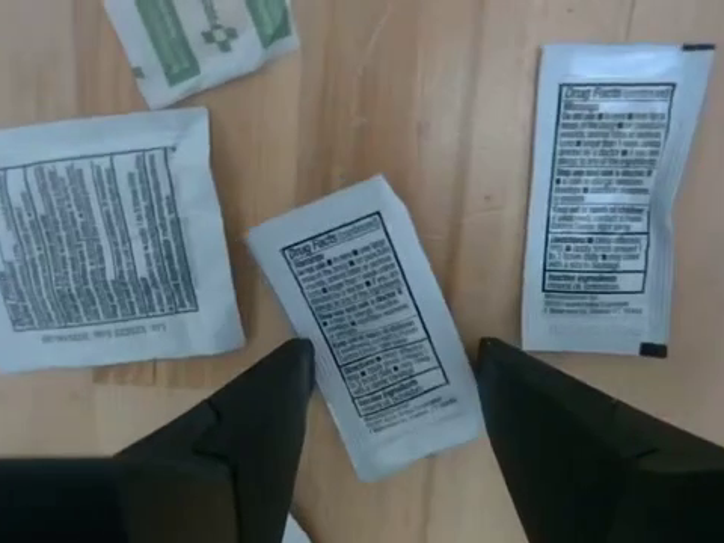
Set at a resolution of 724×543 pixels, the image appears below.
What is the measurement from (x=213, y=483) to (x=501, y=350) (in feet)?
0.212

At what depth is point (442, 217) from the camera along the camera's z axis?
3.88 inches

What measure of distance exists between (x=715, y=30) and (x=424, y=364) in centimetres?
8.3

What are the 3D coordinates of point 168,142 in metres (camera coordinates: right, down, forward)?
(-0.036, -0.024, 0.091)

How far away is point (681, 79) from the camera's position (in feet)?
0.306

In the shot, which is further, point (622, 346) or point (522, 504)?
point (622, 346)

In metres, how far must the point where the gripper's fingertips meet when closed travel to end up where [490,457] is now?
0.034

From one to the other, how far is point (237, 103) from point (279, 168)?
14mm

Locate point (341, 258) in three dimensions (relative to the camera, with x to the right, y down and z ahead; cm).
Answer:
(-0.4, -0.3, 9.9)

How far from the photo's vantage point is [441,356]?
10.6 centimetres

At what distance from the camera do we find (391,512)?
11.8cm

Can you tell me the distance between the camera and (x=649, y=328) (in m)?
0.107

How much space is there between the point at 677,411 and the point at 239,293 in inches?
4.02

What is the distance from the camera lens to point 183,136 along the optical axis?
90 millimetres

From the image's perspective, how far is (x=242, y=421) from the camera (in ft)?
0.222

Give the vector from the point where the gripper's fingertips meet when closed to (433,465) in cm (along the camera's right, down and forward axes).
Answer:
(1.0, 2.6, 0.6)

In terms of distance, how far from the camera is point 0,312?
99mm

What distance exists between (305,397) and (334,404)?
0.010 m

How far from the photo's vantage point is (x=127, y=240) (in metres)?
0.095

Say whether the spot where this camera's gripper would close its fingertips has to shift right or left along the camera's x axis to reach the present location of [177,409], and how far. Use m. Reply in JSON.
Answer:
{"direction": "left", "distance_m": 0.048}

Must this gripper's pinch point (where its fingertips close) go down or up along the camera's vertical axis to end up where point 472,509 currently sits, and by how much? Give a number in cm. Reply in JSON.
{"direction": "down", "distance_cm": 3.8}

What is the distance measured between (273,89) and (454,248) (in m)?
0.046

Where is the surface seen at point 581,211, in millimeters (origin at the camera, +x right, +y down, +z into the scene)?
(44, -12, 99)

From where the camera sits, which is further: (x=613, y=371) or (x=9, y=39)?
(x=613, y=371)
